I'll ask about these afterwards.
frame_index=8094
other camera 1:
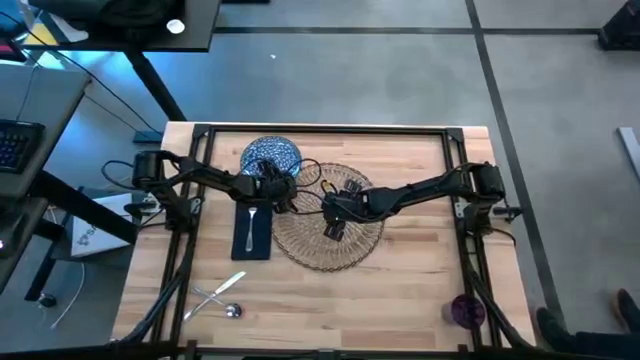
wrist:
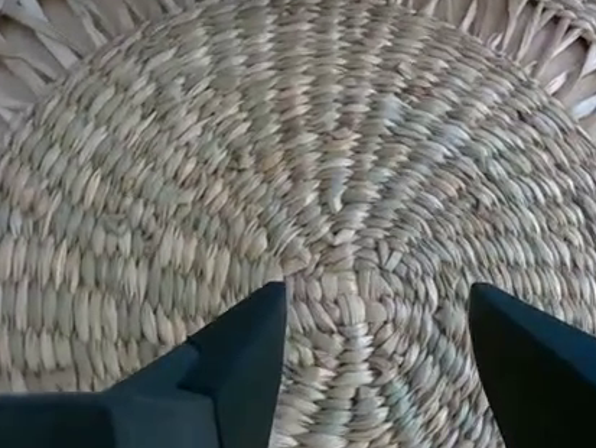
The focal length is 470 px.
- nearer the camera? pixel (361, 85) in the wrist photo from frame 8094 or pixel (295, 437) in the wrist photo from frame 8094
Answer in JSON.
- {"value": "pixel (295, 437) in the wrist photo from frame 8094"}
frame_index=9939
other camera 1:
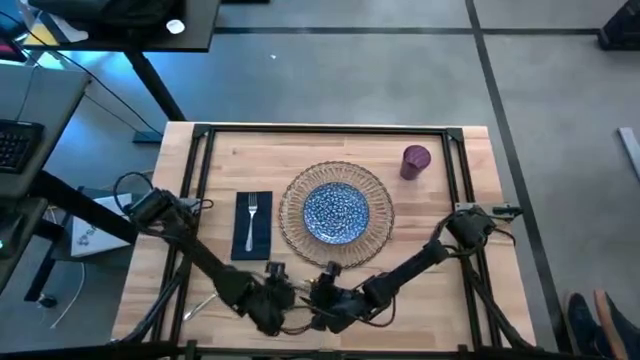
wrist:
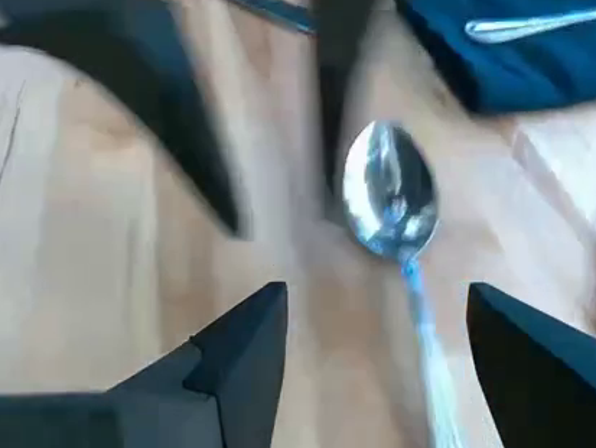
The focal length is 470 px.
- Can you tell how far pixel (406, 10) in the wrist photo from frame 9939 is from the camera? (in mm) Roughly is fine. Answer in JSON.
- {"value_mm": 279}
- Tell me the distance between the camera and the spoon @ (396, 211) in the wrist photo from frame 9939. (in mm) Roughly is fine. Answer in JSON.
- {"value_mm": 175}
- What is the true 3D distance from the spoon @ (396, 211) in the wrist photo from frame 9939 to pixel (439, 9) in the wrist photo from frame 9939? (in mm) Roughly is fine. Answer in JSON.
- {"value_mm": 167}
